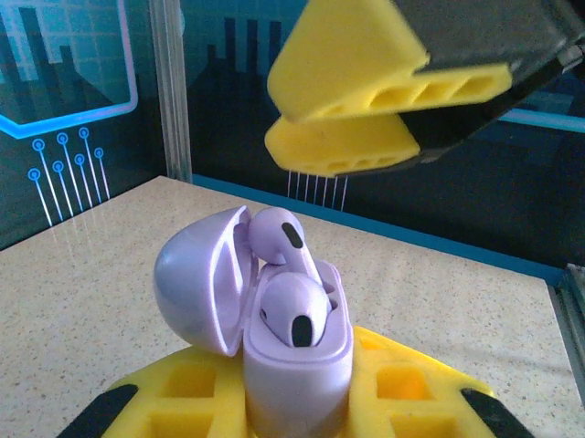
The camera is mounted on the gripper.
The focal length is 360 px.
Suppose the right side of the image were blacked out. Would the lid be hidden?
no
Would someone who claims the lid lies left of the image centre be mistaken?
no
